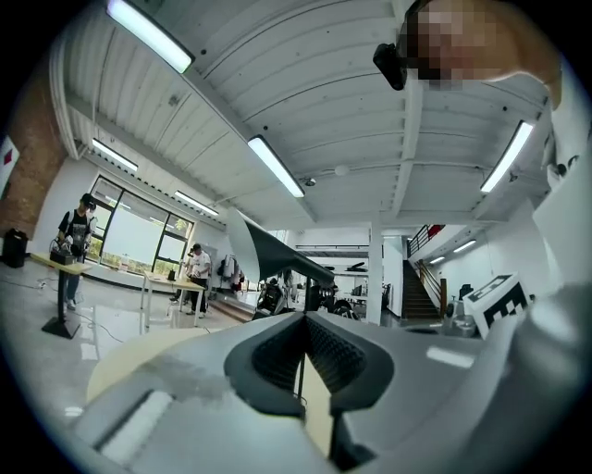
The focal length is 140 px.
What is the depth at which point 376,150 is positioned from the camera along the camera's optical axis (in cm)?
131.3

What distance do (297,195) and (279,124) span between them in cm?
93.8

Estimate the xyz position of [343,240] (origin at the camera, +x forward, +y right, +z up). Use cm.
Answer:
(505.1, 166.7, 1.7)

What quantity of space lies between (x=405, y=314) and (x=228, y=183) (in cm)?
528.1

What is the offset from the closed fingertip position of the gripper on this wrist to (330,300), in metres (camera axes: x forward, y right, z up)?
(1.520, 0.386, -0.687)

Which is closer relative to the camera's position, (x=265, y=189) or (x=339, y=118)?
(x=339, y=118)

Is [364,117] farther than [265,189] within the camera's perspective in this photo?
No

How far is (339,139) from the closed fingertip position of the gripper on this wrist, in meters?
1.706

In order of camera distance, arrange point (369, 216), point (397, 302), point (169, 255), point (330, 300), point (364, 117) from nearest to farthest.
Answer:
point (364, 117)
point (330, 300)
point (369, 216)
point (169, 255)
point (397, 302)

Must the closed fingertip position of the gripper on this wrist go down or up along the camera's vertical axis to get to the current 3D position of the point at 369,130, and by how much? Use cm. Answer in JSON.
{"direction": "up", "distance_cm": 117.5}

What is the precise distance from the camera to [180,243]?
319.3 centimetres

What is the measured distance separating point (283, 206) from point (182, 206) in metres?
2.765

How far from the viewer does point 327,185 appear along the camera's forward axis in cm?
205.6

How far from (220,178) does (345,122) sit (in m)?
2.070

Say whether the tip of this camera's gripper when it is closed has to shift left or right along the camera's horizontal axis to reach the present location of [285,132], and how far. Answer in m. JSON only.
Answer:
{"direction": "left", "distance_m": 0.154}

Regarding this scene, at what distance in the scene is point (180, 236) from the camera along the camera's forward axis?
10.547 feet

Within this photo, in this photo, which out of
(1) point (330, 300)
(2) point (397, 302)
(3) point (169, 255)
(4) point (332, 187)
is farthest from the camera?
(2) point (397, 302)

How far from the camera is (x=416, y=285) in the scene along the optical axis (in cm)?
365.9

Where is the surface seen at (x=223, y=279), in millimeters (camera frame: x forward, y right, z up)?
(3956, -2343, -1196)

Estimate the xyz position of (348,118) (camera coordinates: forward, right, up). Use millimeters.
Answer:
(1042, 473, 1177)

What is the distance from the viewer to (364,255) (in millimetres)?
2214

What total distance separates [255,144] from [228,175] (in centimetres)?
117.5

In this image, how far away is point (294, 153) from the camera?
1548mm

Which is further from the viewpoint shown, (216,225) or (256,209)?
(216,225)

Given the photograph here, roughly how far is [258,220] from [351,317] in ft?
10.339

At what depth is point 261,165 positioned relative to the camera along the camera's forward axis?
71.10 inches

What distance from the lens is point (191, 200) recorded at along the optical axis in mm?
2285
